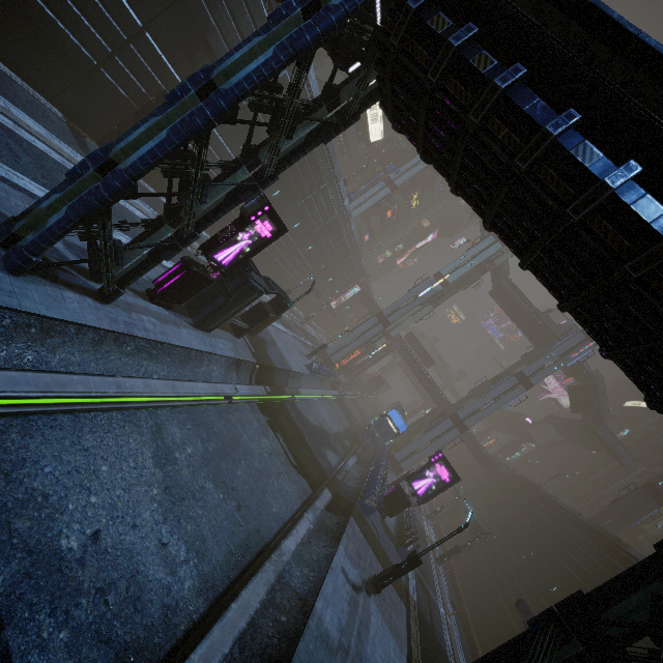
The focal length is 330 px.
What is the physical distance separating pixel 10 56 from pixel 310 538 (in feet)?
81.6

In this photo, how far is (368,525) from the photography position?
770 inches

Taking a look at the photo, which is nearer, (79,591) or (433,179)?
(79,591)

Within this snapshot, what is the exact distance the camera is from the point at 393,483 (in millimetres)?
30484

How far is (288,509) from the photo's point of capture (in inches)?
587

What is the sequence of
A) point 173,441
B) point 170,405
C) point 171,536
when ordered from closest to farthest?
point 171,536 < point 173,441 < point 170,405

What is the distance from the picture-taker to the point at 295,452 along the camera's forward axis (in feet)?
64.7

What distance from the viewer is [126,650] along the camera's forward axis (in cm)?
633

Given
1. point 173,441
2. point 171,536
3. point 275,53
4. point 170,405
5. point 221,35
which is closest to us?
point 275,53

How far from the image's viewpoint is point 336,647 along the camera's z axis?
10.0 m

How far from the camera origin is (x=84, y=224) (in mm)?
9031

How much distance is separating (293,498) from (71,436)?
1063 cm

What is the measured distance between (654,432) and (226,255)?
251 ft

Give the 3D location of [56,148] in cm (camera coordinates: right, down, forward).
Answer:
(-1158, -770, 1395)

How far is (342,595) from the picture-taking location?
12211 millimetres

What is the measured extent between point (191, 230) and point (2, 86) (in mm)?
11620

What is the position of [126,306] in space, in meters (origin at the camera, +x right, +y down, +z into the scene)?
(-7.04, -0.87, 11.41)

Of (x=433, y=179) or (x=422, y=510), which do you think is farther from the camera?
(x=433, y=179)

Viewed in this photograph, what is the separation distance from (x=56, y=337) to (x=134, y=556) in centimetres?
570

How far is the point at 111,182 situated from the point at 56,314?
143 inches

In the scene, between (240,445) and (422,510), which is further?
(422,510)

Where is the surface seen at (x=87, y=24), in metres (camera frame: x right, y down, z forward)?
(-10.91, -13.74, 14.83)

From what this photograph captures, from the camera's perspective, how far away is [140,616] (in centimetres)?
689
